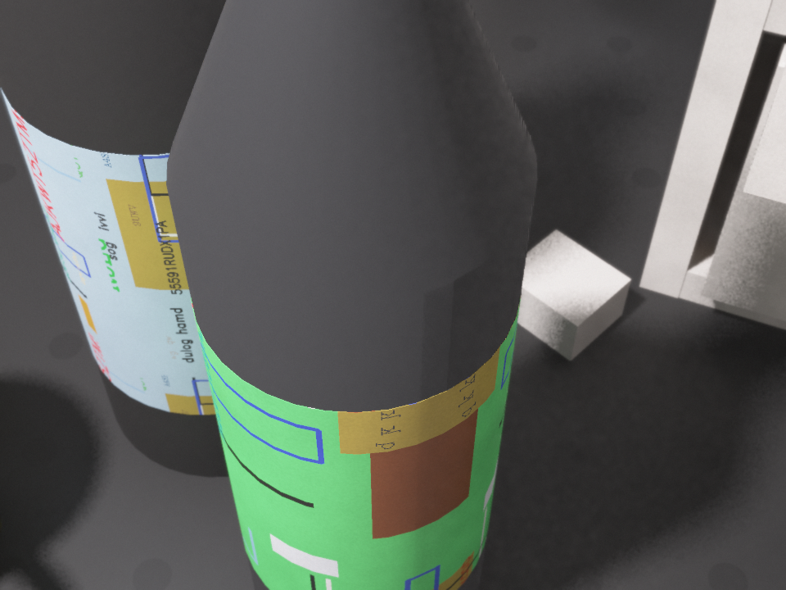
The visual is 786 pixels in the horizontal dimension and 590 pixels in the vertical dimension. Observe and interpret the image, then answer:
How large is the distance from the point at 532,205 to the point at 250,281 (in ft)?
0.196

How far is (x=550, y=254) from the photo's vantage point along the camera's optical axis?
0.430 metres

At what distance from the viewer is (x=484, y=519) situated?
30.8 centimetres

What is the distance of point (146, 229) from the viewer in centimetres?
29.1

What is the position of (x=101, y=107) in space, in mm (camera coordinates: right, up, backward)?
(-69, 44, -260)

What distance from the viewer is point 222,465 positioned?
1.261 ft

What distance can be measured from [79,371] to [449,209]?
0.261 meters

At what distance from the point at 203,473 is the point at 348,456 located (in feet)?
0.524

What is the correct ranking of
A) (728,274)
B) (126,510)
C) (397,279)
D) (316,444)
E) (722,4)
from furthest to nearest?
(728,274)
(126,510)
(722,4)
(316,444)
(397,279)

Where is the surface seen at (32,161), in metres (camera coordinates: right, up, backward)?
(-0.097, 0.036, -0.295)

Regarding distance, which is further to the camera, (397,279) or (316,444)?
(316,444)

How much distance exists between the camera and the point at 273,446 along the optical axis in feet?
0.810

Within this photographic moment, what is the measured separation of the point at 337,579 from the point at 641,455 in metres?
0.150

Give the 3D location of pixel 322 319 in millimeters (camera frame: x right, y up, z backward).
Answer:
(-13, -5, -205)

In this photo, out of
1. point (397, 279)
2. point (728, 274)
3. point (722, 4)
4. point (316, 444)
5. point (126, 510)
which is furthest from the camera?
point (728, 274)

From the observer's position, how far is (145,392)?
355 millimetres

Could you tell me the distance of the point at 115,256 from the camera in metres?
0.303

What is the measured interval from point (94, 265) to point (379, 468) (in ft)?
0.377

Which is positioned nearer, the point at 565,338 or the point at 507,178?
the point at 507,178

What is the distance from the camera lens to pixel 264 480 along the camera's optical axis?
10.39 inches

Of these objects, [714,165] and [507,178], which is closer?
[507,178]

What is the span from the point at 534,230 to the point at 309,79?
0.295 meters

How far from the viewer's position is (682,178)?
1.306 ft
